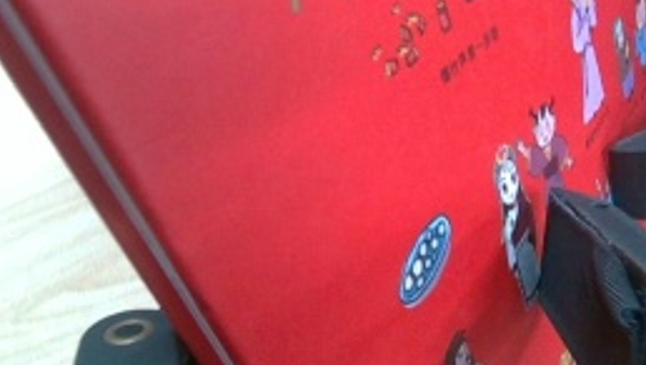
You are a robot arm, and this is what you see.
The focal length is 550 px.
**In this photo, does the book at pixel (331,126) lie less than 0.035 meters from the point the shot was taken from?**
no

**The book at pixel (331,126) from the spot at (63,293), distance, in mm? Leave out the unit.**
221

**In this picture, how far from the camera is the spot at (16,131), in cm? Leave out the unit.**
30.1

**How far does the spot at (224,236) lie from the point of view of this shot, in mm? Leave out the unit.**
53

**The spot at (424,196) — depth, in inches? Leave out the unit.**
2.9

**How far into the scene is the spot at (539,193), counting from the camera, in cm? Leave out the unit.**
10.1

